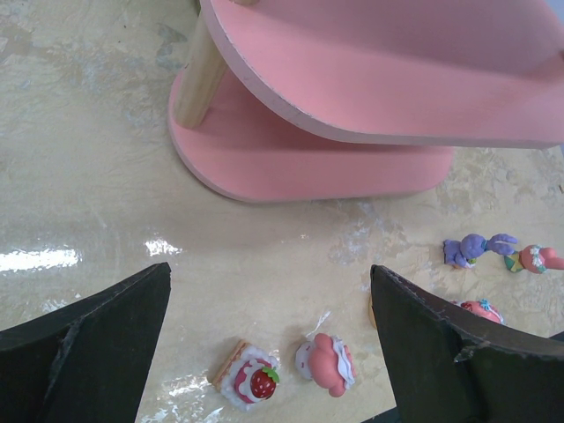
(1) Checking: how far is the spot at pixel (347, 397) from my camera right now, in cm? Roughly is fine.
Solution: 37 cm.
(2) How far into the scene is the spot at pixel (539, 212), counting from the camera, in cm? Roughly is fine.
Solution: 61 cm.
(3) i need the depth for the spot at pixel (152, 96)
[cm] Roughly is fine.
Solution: 35 cm.
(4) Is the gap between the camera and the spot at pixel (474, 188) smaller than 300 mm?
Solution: No.
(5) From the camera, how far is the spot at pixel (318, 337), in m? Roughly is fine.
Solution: 0.34 m.
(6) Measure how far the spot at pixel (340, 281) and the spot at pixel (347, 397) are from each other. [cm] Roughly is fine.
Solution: 13 cm.
